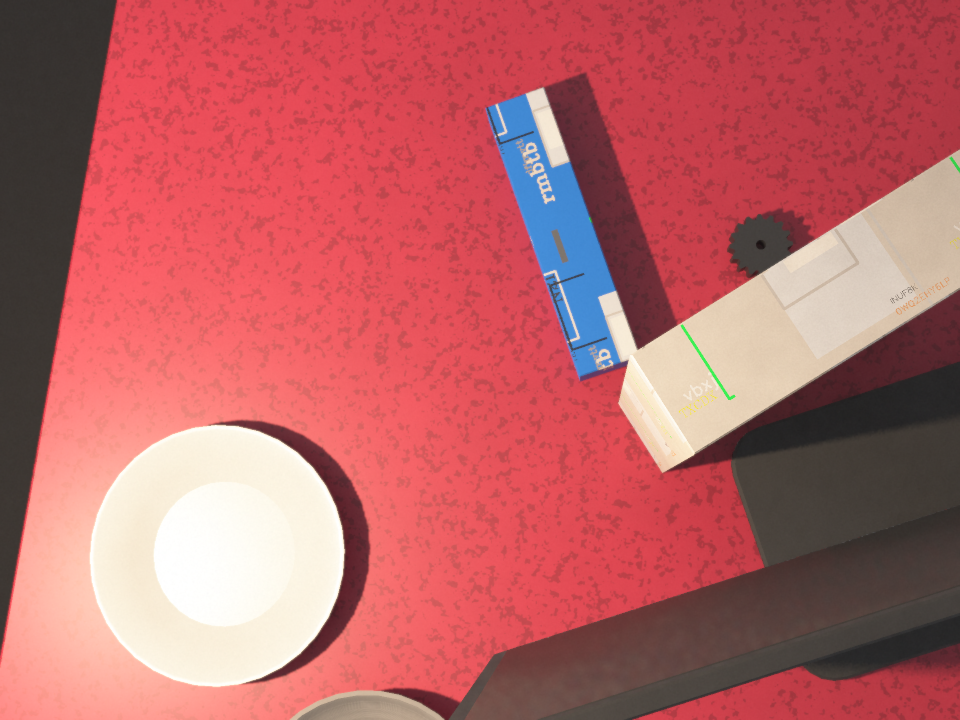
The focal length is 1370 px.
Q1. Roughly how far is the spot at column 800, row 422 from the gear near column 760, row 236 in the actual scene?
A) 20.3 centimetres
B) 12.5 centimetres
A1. B

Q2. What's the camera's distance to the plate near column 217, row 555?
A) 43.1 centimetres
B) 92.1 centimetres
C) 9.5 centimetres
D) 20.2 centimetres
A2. B

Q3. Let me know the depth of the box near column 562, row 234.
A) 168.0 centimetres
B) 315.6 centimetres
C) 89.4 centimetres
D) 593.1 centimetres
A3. C

